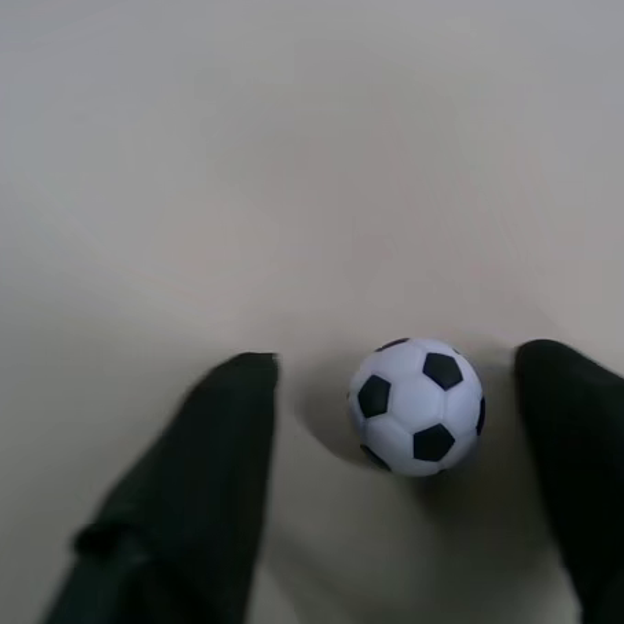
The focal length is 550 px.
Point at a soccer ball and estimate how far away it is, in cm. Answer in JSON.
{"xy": [417, 406], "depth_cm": 8.1}
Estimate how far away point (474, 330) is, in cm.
10.7
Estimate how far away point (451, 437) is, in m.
0.081
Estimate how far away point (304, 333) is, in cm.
10.7
